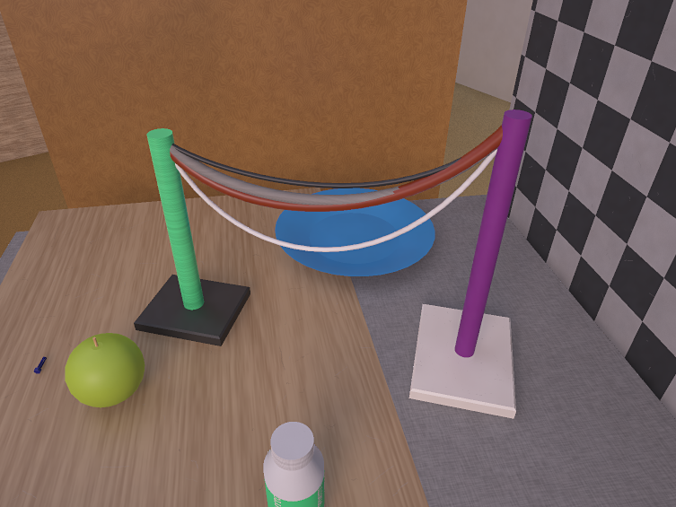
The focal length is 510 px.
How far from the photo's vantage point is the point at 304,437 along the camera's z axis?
0.358m

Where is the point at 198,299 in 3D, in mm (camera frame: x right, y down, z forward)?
(-158, 52, 578)

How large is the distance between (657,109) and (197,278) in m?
0.494

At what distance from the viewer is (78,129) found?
88.7cm

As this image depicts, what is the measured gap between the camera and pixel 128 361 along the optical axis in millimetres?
471

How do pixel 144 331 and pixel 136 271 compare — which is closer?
pixel 144 331

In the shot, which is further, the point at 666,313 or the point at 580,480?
the point at 666,313

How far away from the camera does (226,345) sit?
1.831ft

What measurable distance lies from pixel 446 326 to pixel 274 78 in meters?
0.558

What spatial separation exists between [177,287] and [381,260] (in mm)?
262

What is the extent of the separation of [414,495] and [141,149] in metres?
0.763

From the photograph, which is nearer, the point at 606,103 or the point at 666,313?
the point at 666,313

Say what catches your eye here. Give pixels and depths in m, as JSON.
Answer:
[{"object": "bottle", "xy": [294, 474], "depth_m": 0.353}, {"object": "plate", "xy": [356, 232], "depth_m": 0.732}]

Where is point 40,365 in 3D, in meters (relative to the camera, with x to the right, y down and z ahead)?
(-0.308, 0.116, 0.526)

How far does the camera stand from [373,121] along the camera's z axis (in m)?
0.975

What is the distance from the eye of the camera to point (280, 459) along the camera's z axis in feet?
1.139

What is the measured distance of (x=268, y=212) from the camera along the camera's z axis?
2.566 feet

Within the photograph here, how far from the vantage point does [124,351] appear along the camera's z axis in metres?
0.473
